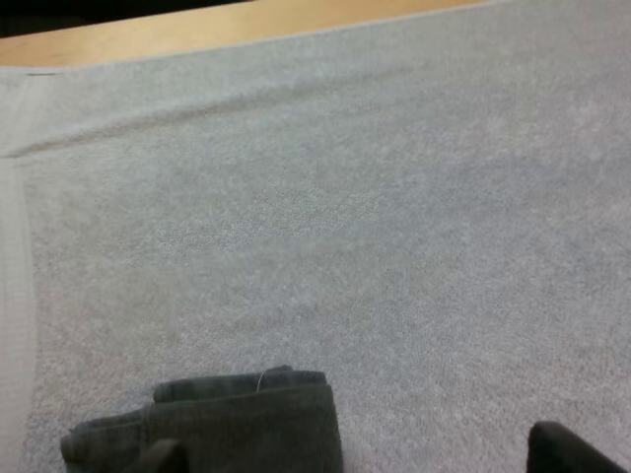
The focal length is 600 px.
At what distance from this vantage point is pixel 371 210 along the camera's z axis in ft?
1.27

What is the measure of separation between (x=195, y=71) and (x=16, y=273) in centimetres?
18.0

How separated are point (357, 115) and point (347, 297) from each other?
0.13 m

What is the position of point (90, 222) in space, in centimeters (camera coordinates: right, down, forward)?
(-15.0, -1.6, 37.9)

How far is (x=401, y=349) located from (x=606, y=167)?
185 millimetres

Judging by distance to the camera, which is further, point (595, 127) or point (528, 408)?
point (595, 127)

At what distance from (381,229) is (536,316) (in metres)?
0.11

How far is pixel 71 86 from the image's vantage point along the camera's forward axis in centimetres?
41.8

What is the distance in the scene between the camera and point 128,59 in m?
0.43

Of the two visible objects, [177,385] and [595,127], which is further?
[595,127]

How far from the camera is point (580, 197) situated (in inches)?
15.28

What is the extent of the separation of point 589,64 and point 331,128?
19.2 centimetres

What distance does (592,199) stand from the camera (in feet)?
1.27

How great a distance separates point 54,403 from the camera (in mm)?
327

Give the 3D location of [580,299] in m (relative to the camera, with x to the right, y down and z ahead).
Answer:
(0.149, 0.031, 0.360)

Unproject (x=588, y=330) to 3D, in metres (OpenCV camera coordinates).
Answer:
(0.151, 0.049, 0.352)

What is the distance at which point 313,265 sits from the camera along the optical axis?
14.59 inches

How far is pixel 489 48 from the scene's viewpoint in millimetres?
441

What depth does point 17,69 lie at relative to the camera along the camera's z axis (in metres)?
0.42

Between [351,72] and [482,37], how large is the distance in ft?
0.34
